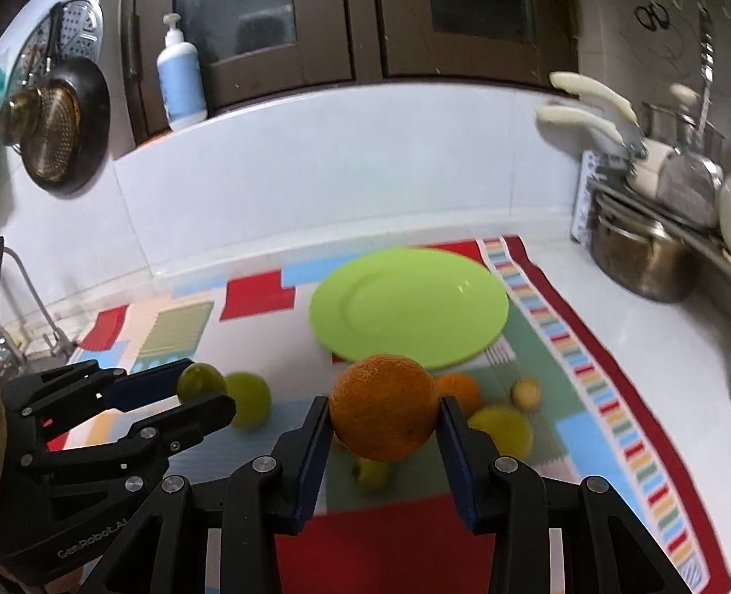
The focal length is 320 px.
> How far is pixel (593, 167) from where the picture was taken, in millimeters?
374
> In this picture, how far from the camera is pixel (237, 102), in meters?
0.385
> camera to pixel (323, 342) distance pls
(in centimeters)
30.5
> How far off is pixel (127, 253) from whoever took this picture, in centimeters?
42.1
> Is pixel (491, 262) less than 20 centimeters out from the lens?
No.
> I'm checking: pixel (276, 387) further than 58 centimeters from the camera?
No.
